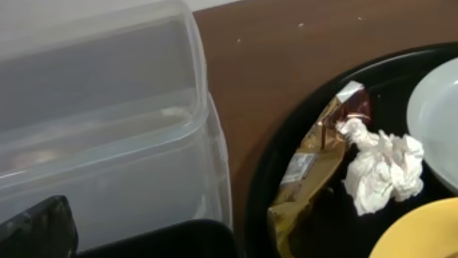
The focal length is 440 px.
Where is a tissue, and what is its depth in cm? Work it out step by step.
Pixel: (385, 167)
Opposite edges: (348, 167), (422, 158)
Apparent span = sqrt((422 - 348)**2 + (167 - 158)**2) = 75 px
Physical span ~ 4.8 cm
Depth = focal length * physical span / apparent span = 440 * 4.8 / 75 = 28.2 cm
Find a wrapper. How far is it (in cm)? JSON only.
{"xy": [314, 163], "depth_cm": 30.2}
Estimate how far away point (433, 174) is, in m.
0.284
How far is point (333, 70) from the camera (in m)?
0.441
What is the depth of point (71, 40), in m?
0.365
